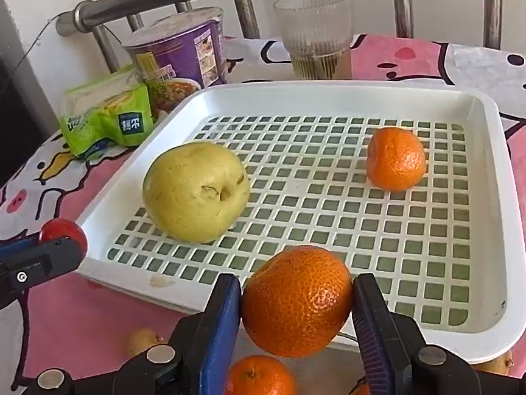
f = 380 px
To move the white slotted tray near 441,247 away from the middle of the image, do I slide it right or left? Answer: Right
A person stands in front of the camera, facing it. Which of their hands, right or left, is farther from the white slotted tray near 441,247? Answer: Right
